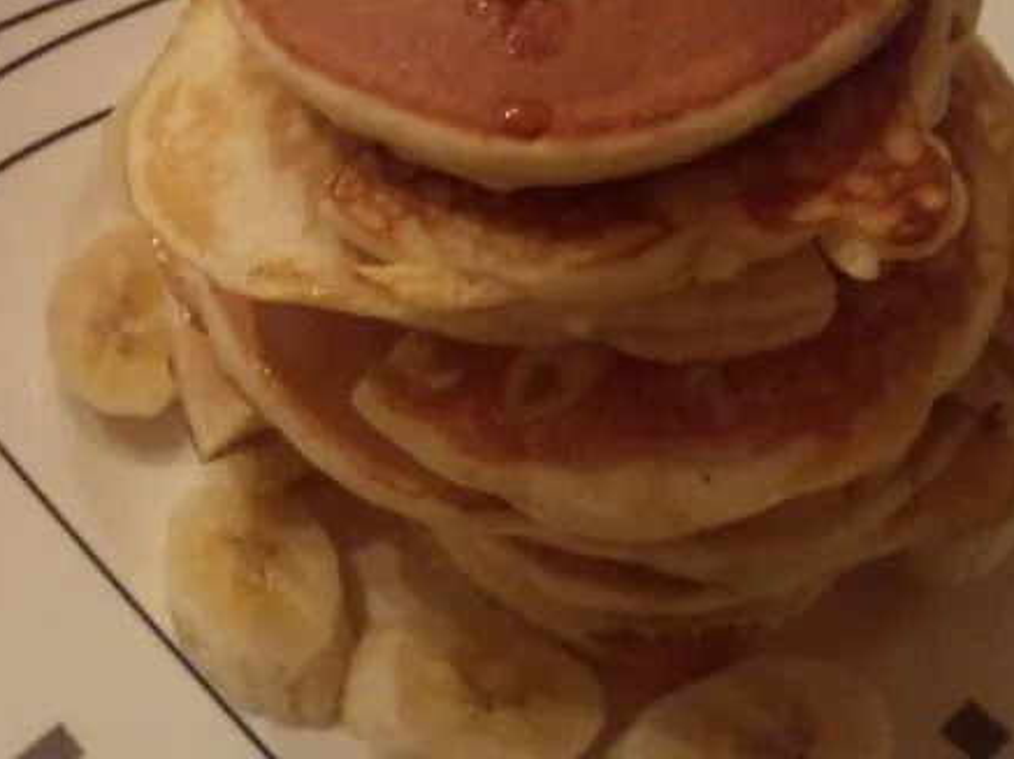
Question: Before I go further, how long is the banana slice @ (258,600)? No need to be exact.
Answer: 2 inches

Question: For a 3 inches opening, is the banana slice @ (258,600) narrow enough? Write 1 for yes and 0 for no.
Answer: 1

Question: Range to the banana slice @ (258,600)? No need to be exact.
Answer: 19 inches

